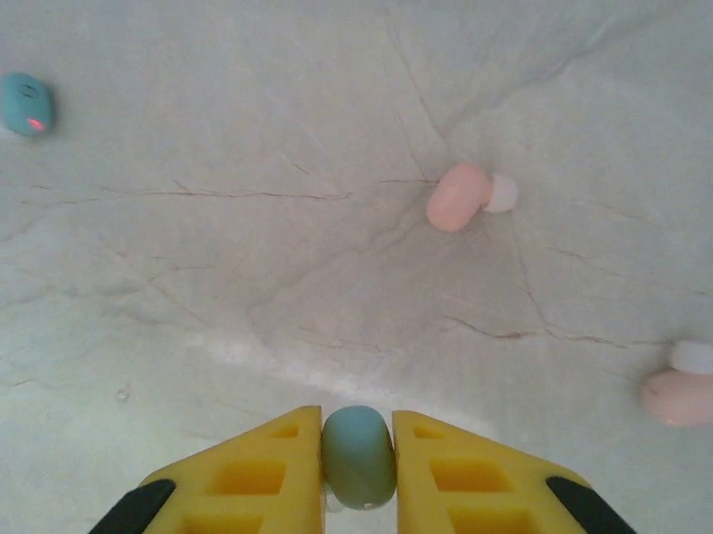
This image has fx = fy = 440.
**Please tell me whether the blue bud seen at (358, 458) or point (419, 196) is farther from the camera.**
Point (419, 196), it's more distant.

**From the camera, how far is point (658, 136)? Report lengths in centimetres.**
I'd estimate 12.6 cm.

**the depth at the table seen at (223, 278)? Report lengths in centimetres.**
Depth: 16.5 cm.

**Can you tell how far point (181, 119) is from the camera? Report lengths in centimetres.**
Depth: 15.7 cm.

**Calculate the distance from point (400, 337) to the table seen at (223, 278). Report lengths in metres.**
Roughly 0.070 m in a straight line.

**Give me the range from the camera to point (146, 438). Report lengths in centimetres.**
It's about 18.7 cm away.

